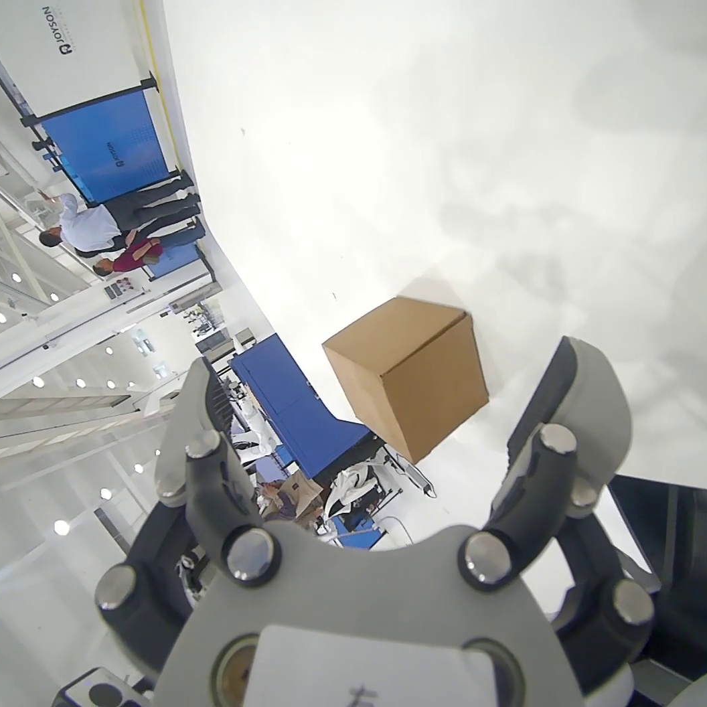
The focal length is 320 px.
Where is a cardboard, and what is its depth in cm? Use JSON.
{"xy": [407, 364], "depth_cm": 20.3}
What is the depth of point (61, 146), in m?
2.970
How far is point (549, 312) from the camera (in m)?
0.171
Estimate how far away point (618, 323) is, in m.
0.145
